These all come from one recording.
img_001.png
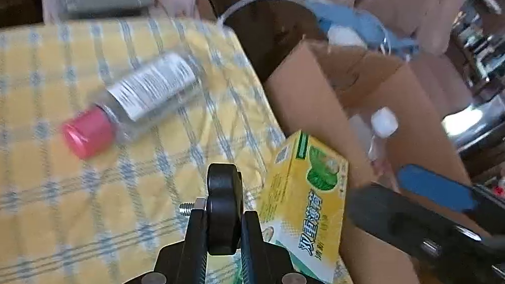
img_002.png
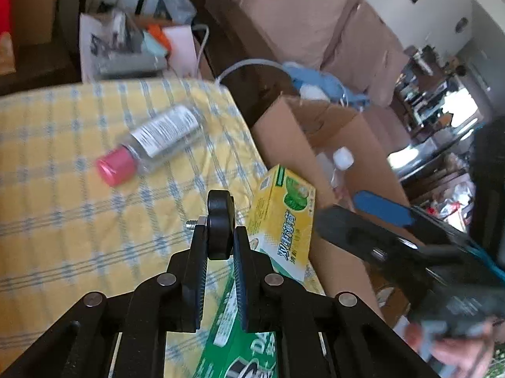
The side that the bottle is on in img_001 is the left.
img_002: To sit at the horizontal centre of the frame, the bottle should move right.
